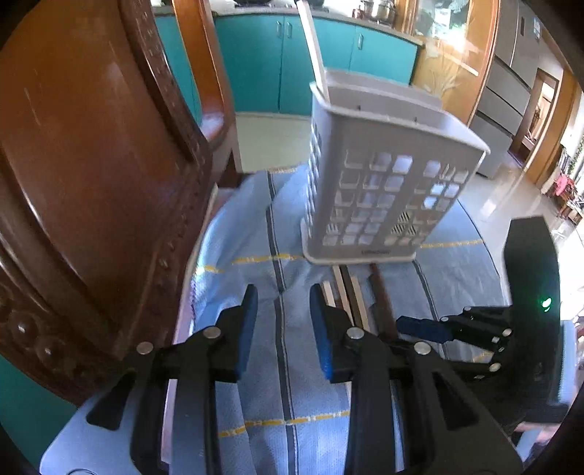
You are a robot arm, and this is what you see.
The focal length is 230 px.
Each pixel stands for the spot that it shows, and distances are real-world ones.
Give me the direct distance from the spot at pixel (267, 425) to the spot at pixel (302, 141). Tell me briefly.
Close to 1280 millimeters.
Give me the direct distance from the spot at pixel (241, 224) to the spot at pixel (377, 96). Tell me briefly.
Close to 183 millimeters.
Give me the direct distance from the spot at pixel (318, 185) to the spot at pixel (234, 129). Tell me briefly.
Close to 164 millimeters.
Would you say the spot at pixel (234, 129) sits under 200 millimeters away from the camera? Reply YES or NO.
NO.
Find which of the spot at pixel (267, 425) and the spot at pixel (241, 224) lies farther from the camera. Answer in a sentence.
The spot at pixel (241, 224) lies farther out.
